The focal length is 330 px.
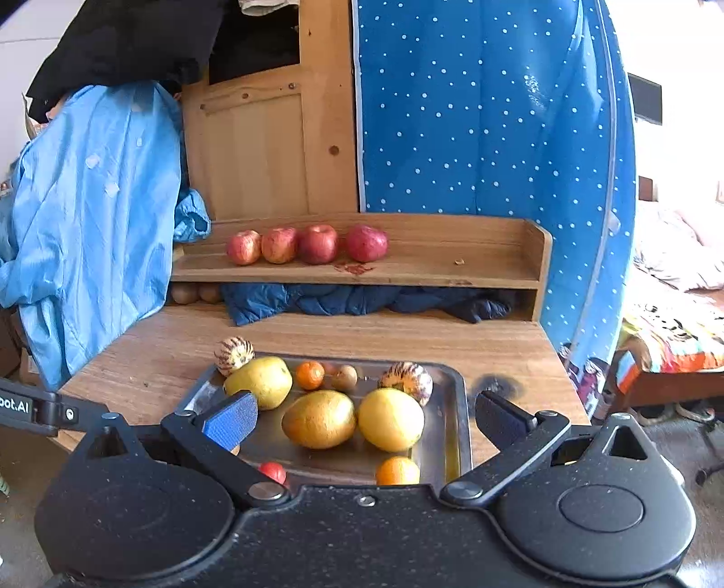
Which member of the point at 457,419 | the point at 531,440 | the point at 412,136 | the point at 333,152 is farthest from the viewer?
the point at 333,152

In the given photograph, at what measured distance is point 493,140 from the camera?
0.458 meters

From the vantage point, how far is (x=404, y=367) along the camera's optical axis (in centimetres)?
32.1

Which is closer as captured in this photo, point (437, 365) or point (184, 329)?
point (437, 365)

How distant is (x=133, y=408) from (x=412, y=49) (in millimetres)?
630

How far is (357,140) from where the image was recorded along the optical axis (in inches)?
19.88

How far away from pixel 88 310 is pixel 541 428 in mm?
615

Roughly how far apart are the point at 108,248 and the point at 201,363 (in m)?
0.270

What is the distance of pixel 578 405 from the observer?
12.14 inches

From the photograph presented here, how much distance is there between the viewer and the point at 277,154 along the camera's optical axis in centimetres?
54.0

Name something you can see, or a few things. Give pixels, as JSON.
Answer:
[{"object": "small red fruit", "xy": [273, 471]}]

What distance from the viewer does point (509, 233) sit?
52.0 centimetres

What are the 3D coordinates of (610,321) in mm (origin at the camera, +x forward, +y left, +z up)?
(484, -431, -17)

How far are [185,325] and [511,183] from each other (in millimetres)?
589

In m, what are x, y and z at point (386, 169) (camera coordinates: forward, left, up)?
(0.515, -0.034, 0.232)

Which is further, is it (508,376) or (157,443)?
(508,376)

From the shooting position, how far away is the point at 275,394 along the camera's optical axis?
0.327 metres

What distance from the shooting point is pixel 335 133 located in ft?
1.653
